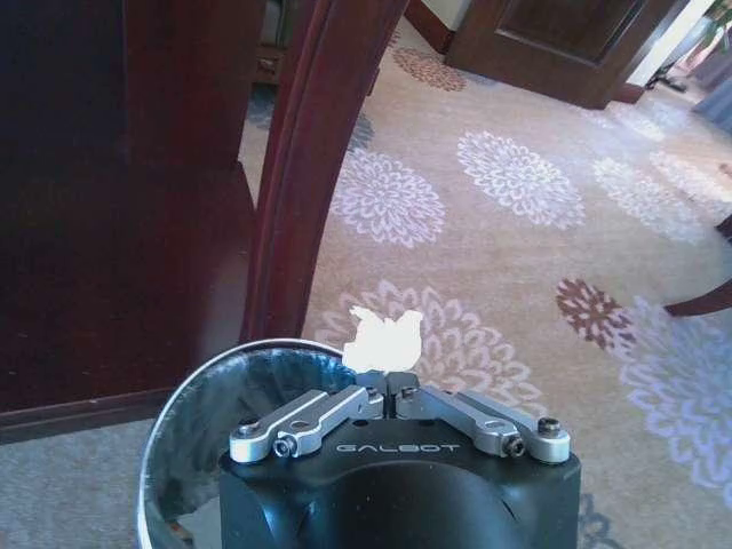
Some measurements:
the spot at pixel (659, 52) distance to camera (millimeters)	2102
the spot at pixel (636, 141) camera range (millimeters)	1938
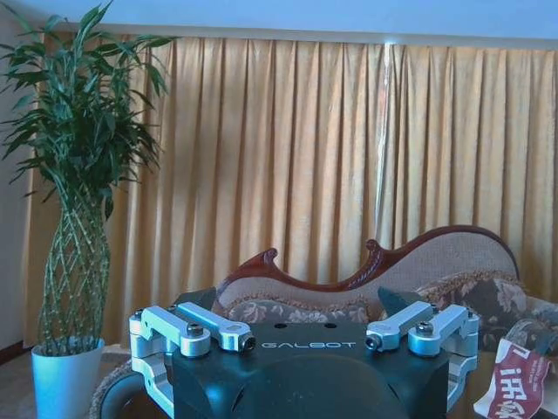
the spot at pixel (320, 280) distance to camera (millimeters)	2445
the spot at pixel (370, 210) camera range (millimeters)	2419
